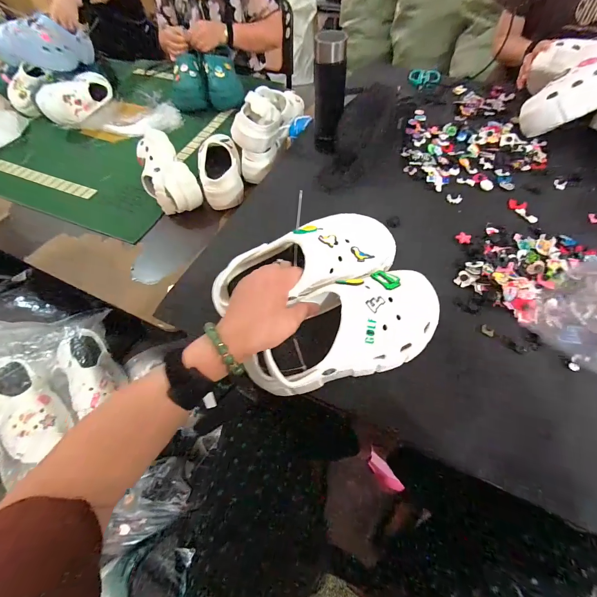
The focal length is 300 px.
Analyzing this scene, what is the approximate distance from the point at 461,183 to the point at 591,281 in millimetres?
283

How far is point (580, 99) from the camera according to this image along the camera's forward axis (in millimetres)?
577

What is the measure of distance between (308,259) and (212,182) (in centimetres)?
47.1

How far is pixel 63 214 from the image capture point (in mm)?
999

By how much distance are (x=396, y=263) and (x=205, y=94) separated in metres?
0.920

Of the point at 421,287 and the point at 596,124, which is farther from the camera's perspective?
the point at 596,124

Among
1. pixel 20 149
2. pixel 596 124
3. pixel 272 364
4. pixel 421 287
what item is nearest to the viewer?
pixel 272 364

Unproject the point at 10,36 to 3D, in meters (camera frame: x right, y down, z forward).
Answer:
(-0.885, -0.805, 0.919)

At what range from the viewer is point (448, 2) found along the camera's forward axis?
5.080 ft

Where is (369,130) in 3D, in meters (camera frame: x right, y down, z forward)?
(0.153, -0.363, 0.647)

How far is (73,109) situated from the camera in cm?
94.1

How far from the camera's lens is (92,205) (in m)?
1.016

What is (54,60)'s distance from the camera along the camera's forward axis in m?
0.935

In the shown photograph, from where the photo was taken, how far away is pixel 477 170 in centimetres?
62.9

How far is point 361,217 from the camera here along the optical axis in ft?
1.352

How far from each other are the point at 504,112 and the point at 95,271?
1.034 metres

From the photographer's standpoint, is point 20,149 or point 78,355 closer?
point 78,355

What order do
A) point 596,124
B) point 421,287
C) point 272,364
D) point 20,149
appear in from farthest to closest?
point 20,149
point 596,124
point 421,287
point 272,364

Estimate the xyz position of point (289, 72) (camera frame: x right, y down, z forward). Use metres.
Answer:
(-0.044, -1.132, 1.499)

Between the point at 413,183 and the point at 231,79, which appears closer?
the point at 413,183

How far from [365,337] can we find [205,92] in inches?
42.09

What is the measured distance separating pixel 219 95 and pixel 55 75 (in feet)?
1.672

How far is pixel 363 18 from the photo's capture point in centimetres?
186.4
